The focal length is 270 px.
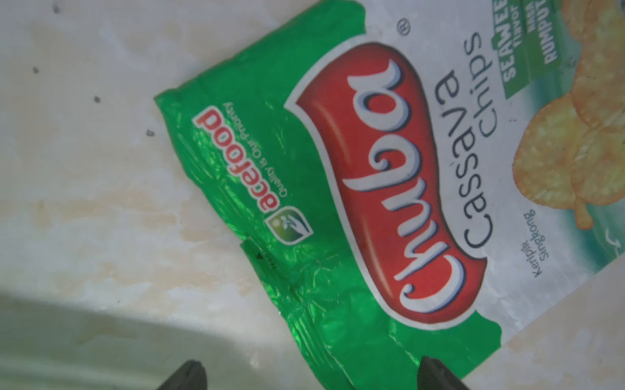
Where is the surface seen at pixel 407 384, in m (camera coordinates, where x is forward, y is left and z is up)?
(0.137, -0.050, -0.094)

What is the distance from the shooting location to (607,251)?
152 mm

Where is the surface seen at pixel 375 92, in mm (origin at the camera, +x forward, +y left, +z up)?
(116, -27, 40)

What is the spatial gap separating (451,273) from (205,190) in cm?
12.7

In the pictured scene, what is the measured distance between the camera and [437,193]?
0.425ft

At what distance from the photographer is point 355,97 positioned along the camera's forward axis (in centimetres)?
11.5

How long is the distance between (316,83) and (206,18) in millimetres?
51

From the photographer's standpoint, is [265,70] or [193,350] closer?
[265,70]

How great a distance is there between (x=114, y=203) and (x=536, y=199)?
206 millimetres

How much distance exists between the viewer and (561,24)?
12.6 centimetres

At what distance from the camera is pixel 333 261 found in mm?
123

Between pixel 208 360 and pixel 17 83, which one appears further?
pixel 208 360

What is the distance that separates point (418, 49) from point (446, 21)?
1.6cm

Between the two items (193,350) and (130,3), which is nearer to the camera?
(130,3)

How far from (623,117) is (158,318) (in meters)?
0.246

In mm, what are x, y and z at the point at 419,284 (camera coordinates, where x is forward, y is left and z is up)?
(135, -55, -43)

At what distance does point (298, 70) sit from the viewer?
0.112 metres

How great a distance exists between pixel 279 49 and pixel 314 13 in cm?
2.1

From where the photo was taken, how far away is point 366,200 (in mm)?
122

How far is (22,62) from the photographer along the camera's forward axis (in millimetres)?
108

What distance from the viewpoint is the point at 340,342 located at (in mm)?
130
